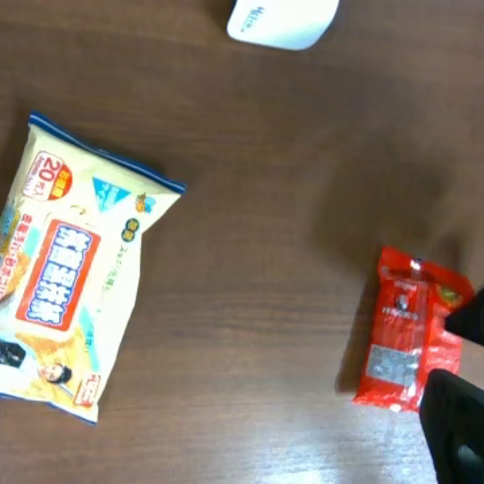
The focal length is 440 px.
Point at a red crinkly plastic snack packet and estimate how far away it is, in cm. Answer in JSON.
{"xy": [414, 347], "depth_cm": 43.6}
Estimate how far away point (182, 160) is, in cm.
40.7
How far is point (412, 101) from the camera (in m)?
0.470
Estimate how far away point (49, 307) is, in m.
0.347
